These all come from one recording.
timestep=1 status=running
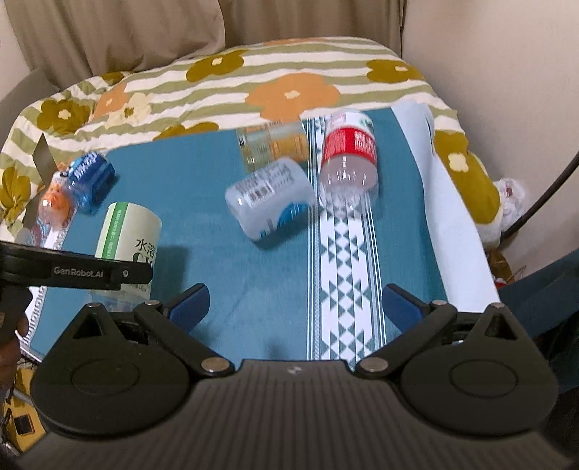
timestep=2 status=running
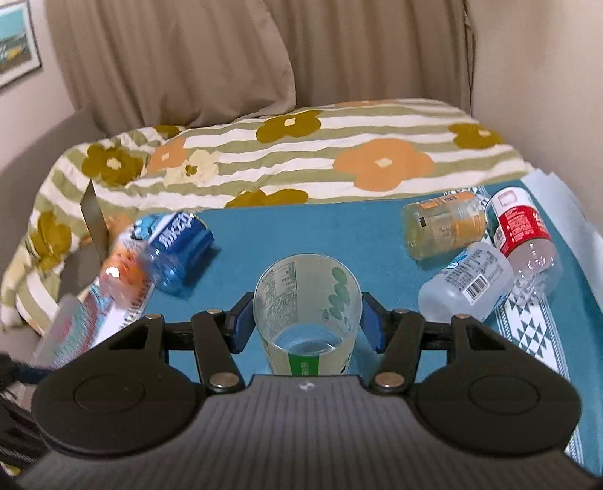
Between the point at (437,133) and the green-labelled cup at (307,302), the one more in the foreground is the green-labelled cup at (307,302).
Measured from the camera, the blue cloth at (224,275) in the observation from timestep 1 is 26.6 centimetres away.
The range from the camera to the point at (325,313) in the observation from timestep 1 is 23.3 centimetres.
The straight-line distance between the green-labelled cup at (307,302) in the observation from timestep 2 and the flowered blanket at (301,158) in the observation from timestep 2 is 74.2 centimetres.
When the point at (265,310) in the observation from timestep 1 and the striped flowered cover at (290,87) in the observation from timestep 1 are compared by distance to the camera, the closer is the point at (265,310) in the observation from timestep 1.
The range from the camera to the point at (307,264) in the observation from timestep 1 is 26.3 centimetres.
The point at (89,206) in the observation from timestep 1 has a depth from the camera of 32.9 centimetres.
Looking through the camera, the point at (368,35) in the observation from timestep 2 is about 103.9 centimetres away.
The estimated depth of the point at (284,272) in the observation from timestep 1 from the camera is 26.0 centimetres.
